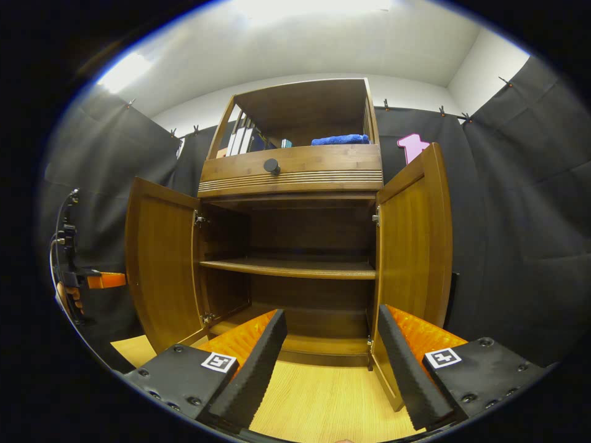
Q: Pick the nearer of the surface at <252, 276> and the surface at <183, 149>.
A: the surface at <252, 276>
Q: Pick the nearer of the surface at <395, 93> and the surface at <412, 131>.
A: the surface at <412, 131>
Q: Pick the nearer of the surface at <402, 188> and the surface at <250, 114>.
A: the surface at <402, 188>
